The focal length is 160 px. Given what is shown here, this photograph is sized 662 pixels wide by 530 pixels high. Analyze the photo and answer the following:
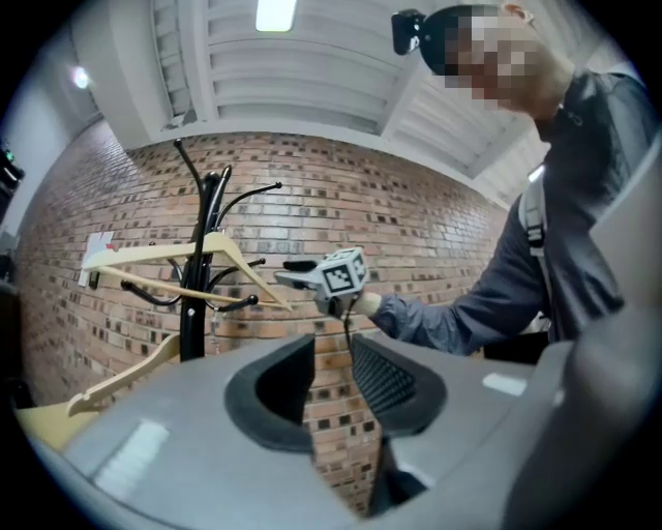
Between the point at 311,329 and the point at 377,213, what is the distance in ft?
2.080

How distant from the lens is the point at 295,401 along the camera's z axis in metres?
0.080

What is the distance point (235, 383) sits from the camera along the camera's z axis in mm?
47

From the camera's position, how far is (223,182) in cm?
35.4

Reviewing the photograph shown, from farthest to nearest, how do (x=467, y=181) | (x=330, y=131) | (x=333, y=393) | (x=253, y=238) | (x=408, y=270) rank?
(x=467, y=181), (x=330, y=131), (x=408, y=270), (x=253, y=238), (x=333, y=393)

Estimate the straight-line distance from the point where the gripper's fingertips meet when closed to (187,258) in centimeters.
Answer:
34.3

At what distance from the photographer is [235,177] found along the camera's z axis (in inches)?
25.97

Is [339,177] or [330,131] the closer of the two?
[339,177]

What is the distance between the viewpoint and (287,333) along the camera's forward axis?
49.2cm

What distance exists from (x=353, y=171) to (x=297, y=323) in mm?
874

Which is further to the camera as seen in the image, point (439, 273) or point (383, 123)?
point (383, 123)

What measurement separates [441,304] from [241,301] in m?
0.849

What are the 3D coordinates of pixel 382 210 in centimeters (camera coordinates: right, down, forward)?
(26.6, -27.1, 80.0)

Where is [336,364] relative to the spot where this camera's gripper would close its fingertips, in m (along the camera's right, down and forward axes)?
(0.005, 0.315, 0.382)

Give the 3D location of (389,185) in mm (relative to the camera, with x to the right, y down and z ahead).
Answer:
(357, -476, 901)

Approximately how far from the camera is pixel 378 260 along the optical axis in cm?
68.1

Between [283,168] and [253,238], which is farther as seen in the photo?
[283,168]

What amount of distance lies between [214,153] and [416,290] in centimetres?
134.4

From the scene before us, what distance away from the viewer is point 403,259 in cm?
72.1

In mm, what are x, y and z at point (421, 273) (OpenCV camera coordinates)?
(443, 65, 718)

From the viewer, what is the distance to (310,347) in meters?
0.100

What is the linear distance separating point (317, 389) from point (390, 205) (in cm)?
93.5

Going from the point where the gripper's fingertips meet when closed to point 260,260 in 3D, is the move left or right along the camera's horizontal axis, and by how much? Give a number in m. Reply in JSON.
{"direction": "left", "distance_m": 0.233}

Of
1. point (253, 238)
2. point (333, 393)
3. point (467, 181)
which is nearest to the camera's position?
point (333, 393)

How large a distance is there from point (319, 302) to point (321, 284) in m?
0.051

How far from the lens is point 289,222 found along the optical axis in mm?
643

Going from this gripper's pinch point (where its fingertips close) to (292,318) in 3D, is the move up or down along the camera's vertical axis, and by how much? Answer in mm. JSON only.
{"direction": "down", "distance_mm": 147}
